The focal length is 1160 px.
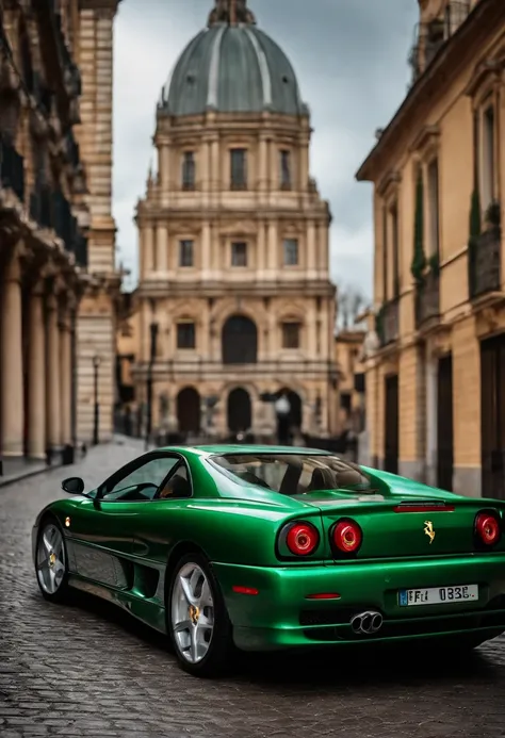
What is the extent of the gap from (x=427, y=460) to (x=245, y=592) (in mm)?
17083

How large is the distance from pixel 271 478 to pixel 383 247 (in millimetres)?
19893

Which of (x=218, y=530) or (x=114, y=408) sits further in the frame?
(x=114, y=408)

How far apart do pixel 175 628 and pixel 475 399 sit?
1334cm

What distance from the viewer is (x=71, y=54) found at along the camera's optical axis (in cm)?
4841

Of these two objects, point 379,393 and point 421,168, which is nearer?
point 421,168

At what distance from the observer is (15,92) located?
29953 millimetres

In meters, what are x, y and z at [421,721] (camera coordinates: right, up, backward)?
(0.75, -1.57, -5.14)

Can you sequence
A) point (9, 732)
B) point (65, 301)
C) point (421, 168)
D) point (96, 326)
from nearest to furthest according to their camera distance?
point (9, 732) → point (421, 168) → point (65, 301) → point (96, 326)

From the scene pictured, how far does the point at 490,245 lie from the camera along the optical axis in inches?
697

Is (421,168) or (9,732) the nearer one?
(9,732)

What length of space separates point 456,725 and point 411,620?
30.5 inches

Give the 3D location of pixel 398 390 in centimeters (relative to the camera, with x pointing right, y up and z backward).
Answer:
(319, -46, -2522)

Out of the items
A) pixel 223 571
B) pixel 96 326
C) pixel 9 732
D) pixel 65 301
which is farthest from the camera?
pixel 96 326

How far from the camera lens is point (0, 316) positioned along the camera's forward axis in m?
30.5

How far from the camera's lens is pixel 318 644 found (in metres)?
5.61

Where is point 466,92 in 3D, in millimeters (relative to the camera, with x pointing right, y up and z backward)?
(3586, 4650, -19438)

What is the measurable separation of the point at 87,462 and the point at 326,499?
30186 millimetres

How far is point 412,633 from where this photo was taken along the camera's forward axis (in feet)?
19.2

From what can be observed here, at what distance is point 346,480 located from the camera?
22.9ft

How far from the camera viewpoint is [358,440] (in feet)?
109

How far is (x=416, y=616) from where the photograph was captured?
19.0 feet

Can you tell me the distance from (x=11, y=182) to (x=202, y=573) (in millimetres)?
22778
